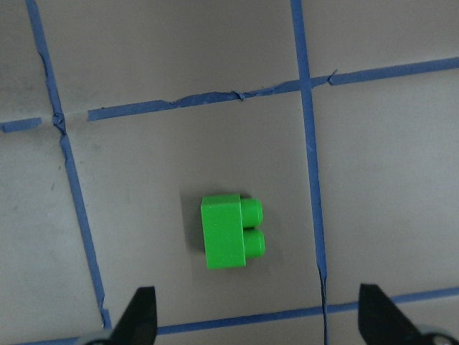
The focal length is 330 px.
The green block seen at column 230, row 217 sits 15 cm from the gripper's fingertips.
